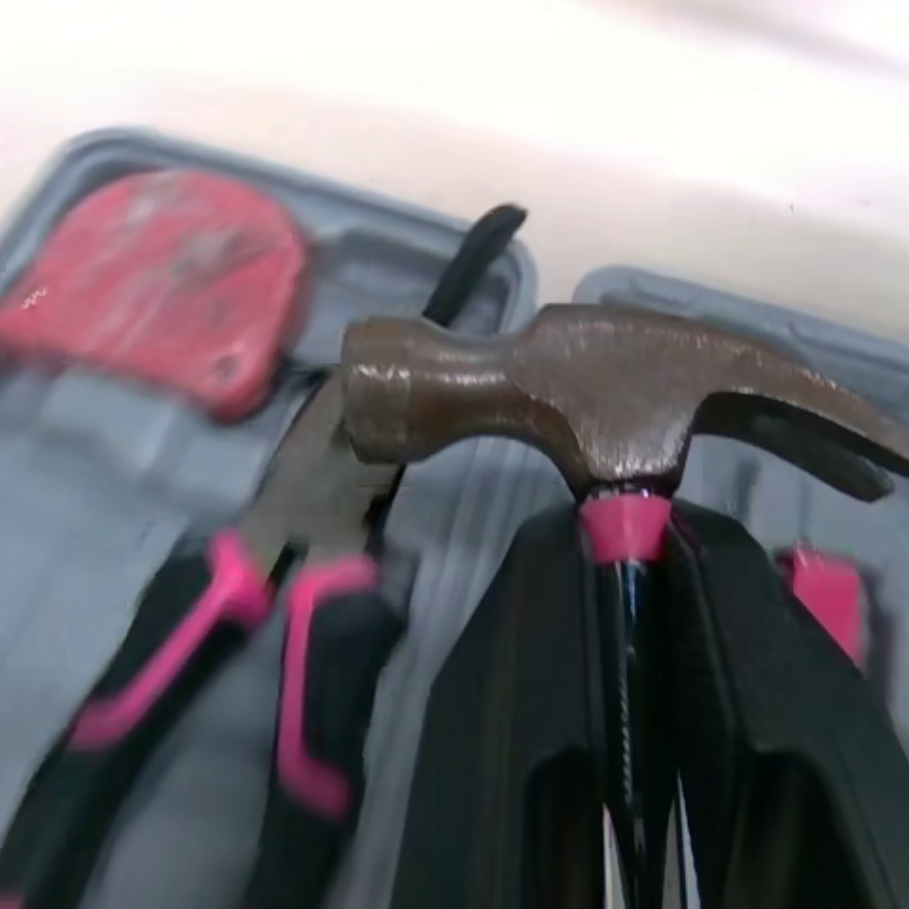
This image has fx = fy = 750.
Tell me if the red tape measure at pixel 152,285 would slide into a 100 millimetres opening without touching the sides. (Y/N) Y.
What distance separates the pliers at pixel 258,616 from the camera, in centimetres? 15 centimetres.
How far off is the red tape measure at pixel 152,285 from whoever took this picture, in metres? 0.17 metres.
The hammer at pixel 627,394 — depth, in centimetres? 10 centimetres.
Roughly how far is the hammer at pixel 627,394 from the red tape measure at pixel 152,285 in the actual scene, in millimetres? 132 millimetres.
